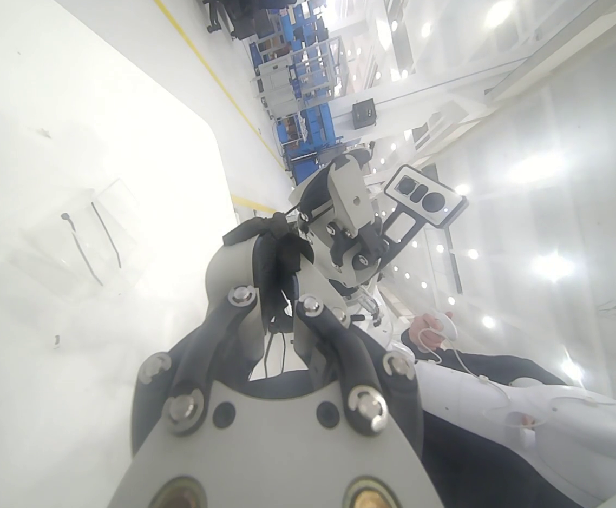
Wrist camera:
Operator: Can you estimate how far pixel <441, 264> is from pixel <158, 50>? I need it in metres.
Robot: 6.51 m
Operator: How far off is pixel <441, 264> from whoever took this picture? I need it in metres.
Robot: I'd estimate 6.21 m.
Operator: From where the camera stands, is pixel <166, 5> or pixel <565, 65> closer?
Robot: The closer one is pixel <166, 5>.
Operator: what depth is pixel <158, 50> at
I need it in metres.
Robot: About 1.63 m.
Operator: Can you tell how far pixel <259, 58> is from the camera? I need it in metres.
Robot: Approximately 4.52 m.
